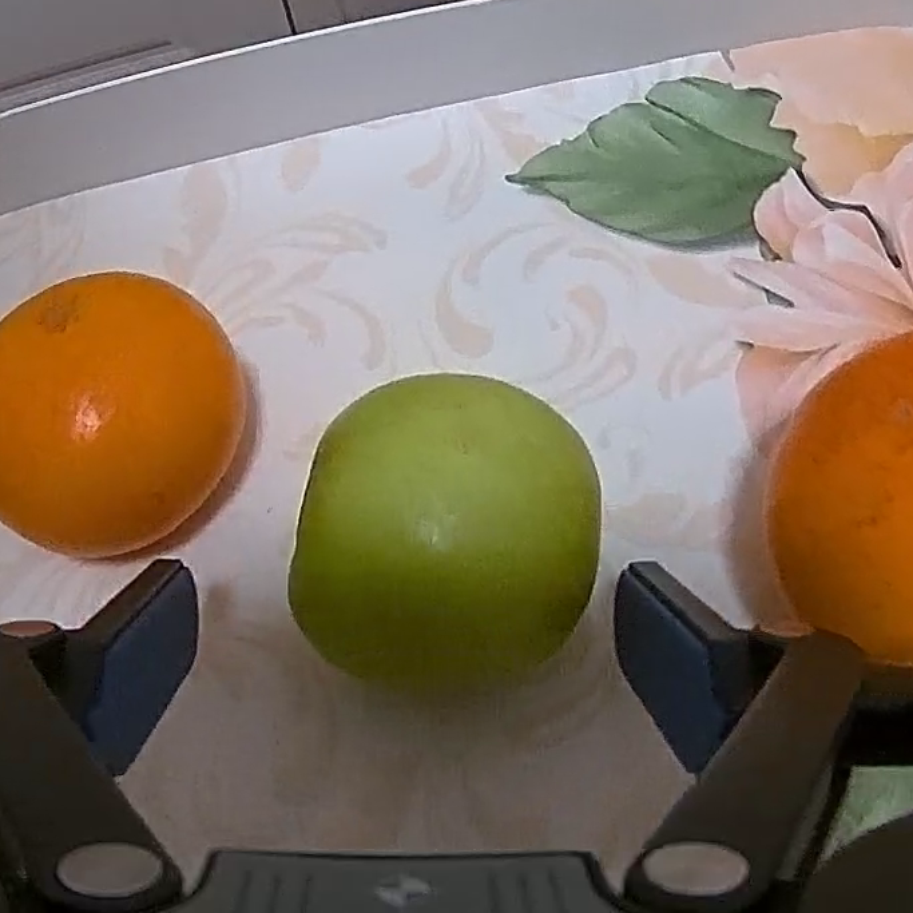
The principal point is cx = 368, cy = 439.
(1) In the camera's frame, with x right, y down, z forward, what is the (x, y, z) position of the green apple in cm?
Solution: (0.8, 2.7, 14.3)
